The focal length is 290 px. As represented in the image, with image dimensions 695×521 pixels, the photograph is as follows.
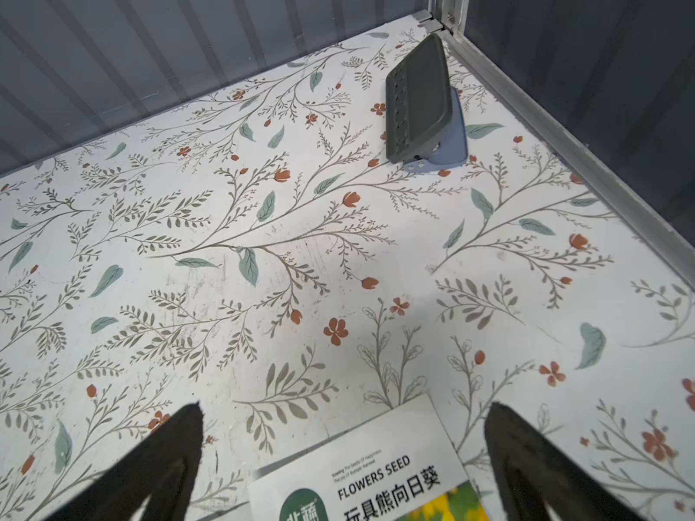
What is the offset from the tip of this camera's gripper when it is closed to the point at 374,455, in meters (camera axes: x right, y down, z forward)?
(0.014, 0.052, 0.068)

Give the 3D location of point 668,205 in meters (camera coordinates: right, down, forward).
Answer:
(0.264, -0.042, 0.238)

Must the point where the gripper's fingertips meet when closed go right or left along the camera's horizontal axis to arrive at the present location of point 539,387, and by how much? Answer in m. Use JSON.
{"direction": "right", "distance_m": 0.108}

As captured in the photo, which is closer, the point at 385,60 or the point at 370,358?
the point at 370,358

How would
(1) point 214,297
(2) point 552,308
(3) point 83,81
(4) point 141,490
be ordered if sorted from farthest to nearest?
(3) point 83,81 > (1) point 214,297 > (2) point 552,308 > (4) point 141,490

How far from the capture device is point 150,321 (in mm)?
225

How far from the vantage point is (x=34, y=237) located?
0.944 feet

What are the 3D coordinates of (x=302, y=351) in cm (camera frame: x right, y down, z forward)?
(-3.1, 5.6, 19.7)

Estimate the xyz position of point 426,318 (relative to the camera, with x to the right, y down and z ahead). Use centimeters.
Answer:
(5.2, 3.6, 19.4)

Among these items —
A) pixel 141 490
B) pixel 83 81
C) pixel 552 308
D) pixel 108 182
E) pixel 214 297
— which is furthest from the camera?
pixel 83 81

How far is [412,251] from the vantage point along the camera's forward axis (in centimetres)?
21.8

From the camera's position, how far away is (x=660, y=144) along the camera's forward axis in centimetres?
23.5

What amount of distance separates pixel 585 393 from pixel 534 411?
0.03 m

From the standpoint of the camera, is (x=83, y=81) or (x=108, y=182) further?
(x=83, y=81)

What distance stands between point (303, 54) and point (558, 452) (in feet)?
1.41

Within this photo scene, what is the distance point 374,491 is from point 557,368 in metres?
0.12

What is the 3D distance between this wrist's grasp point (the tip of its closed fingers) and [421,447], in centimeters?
9.1

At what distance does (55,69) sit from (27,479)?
1.296 feet

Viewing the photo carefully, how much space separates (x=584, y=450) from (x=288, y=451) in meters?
0.16

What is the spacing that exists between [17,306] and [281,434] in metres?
0.26

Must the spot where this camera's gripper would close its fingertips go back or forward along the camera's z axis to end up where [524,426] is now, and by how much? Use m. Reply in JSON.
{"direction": "back", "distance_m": 0.020}

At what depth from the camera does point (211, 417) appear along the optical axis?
0.19 m

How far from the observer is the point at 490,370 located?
6.86 inches

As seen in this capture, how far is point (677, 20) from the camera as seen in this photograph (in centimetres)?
20.2

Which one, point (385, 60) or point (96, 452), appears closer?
point (96, 452)

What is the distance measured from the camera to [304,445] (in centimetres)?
17.2

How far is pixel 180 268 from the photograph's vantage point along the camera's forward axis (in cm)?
24.4
